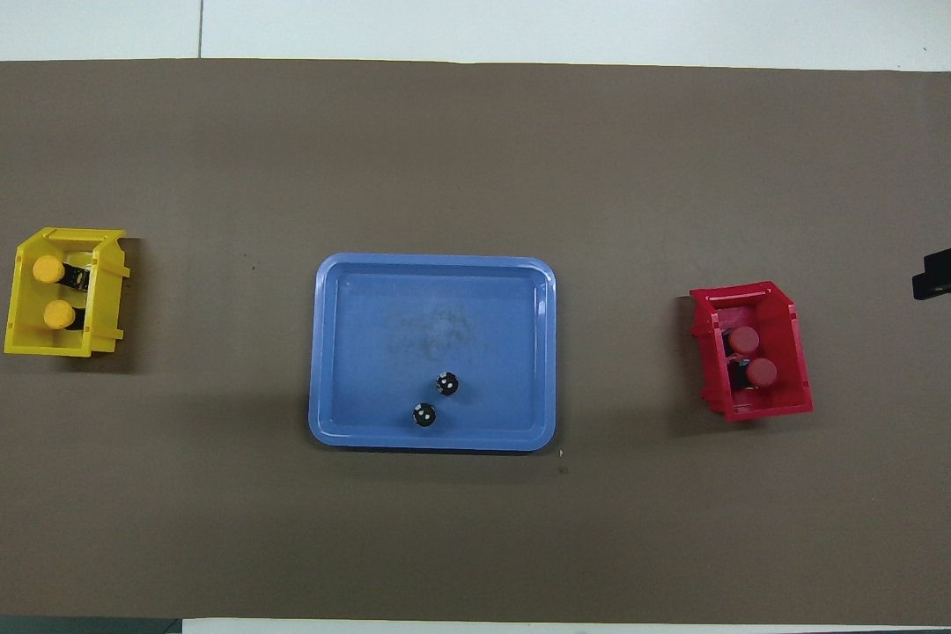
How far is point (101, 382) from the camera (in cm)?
84.3
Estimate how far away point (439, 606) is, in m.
0.81
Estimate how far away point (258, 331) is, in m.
0.85
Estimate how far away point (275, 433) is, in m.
0.84
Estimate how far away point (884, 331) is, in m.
0.85
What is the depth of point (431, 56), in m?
0.90
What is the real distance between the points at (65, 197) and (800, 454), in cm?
111.2
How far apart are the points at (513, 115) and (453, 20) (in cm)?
17.8
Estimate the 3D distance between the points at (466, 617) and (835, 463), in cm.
55.2
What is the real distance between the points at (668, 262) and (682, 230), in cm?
5.3
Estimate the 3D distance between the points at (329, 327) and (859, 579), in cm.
79.9
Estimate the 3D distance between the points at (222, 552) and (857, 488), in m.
0.87
